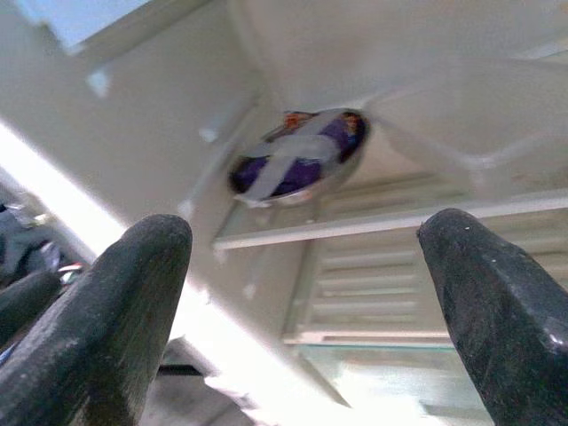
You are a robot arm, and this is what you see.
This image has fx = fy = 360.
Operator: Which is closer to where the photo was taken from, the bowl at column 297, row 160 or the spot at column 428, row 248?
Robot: The spot at column 428, row 248
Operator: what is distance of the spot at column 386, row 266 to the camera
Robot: About 43.5 centimeters
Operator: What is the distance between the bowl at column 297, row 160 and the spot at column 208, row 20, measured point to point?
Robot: About 21.8 centimeters
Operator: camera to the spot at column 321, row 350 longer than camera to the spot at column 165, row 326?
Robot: Yes
